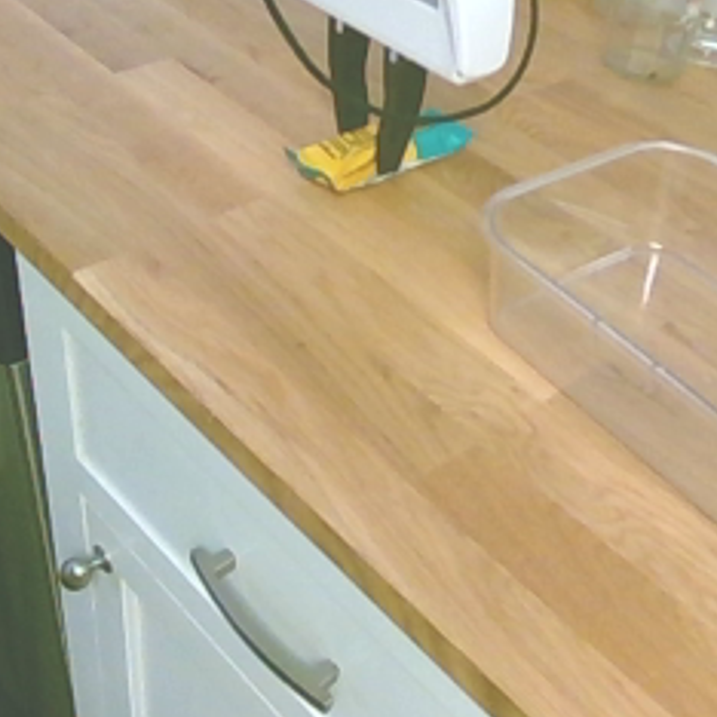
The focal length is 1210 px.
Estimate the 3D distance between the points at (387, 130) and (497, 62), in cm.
10.6
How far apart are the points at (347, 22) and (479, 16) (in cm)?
12.7
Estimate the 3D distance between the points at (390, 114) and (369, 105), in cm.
4.8
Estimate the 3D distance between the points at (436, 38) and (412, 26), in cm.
2.2
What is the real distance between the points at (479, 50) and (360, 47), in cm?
12.3
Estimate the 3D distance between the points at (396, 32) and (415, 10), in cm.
2.4
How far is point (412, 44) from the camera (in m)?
0.732
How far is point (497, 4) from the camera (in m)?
0.696
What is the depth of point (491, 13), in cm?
69.5
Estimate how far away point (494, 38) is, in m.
0.704
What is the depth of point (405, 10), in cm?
72.6
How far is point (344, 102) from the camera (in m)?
0.818
